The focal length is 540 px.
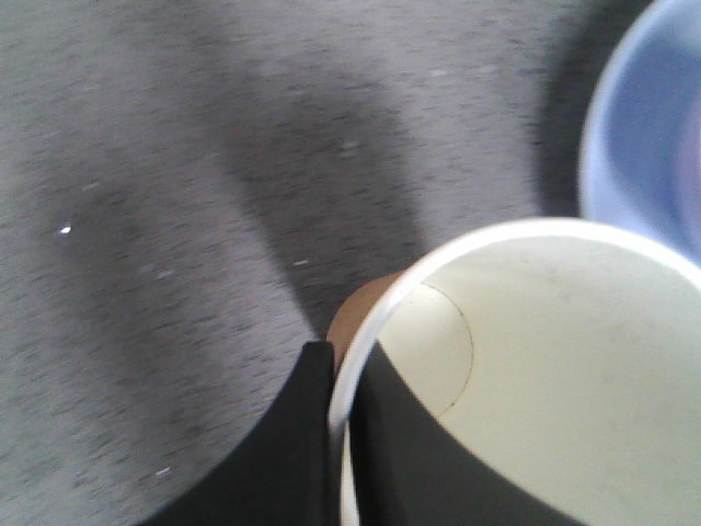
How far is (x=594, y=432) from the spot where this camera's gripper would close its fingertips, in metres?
0.060

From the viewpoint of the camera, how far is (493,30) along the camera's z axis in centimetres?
26.0

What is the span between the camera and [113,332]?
245mm

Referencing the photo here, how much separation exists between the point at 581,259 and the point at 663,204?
0.161 metres

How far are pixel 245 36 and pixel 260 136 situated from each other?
0.050 m

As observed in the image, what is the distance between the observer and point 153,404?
241 millimetres

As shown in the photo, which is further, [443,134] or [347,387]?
[443,134]

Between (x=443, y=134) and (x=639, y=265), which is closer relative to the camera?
(x=639, y=265)

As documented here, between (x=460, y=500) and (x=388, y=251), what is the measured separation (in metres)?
0.187

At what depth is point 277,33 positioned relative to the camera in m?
0.261

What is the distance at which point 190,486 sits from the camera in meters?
0.237

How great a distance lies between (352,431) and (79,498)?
195mm

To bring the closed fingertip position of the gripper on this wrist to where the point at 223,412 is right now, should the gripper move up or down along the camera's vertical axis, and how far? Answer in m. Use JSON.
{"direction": "down", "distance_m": 0.046}

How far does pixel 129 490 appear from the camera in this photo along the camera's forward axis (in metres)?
0.237

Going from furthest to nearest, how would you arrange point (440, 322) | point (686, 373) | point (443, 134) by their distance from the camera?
point (443, 134), point (440, 322), point (686, 373)

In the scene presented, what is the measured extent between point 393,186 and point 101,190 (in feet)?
0.444

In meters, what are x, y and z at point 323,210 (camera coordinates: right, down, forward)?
(-0.008, -0.013, 0.251)

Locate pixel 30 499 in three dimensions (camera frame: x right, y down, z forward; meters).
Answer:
(-0.135, 0.113, 0.237)

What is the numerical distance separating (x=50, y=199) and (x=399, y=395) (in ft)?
0.720

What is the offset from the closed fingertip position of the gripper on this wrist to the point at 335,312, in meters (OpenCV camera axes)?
(-0.003, 0.003, 0.124)

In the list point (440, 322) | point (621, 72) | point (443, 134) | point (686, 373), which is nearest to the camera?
point (686, 373)

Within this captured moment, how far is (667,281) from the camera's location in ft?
0.330

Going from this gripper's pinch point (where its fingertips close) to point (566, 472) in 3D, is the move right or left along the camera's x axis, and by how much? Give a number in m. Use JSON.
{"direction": "right", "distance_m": 0.052}

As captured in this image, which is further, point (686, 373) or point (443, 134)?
point (443, 134)

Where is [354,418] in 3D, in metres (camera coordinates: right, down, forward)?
(0.002, 0.032, 0.098)

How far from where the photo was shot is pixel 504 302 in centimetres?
15.5

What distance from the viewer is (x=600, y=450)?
12.5cm
